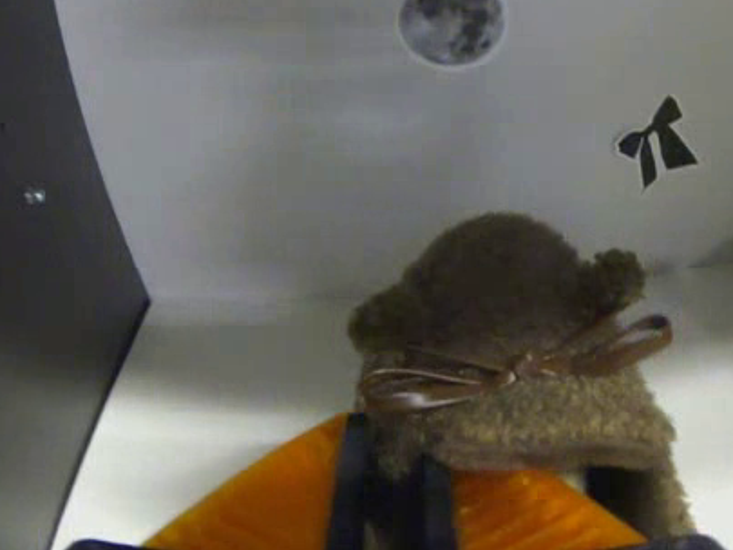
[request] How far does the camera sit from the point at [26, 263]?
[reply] 19.8 cm
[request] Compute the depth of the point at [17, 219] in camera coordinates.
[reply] 19.1 cm
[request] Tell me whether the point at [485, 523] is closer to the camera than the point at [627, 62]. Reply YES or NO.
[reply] YES
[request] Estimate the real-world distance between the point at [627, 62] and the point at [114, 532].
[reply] 31.1 cm
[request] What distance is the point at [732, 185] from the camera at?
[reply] 25.3 cm
